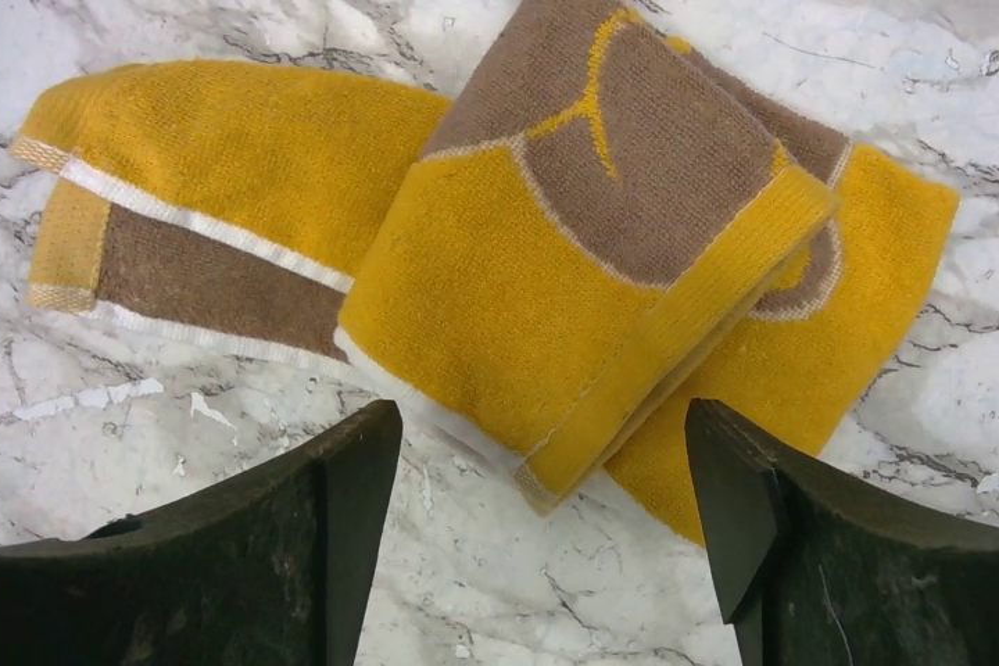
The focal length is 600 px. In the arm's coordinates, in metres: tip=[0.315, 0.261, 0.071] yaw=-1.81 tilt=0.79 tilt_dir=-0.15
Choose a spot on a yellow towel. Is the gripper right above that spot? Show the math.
Yellow towel: pixel (540, 235)
Spot straight below the gripper: (551, 399)
Offset right in the picture ≈ -0.003 m
Offset up in the picture ≈ 0.045 m
Picture right, in the arm's axes = (cos(yaw), sin(yaw)) = (cos(-1.81), sin(-1.81)) = (-0.237, -0.972)
Picture up, in the arm's axes = (-sin(yaw), cos(yaw)) = (0.972, -0.237)
Move = offset right · picture right + offset up · picture up = -0.003 · (-0.237, -0.972) + 0.045 · (0.972, -0.237) = (0.044, -0.008) m
New position = tip + move = (0.315, 0.261) + (0.044, -0.008) = (0.359, 0.253) m
Distance to move = √(0.044² + (-0.008)²) = 0.045 m
Lined up (within 0.02 m)? 0.045 ≥ 0.02, so no
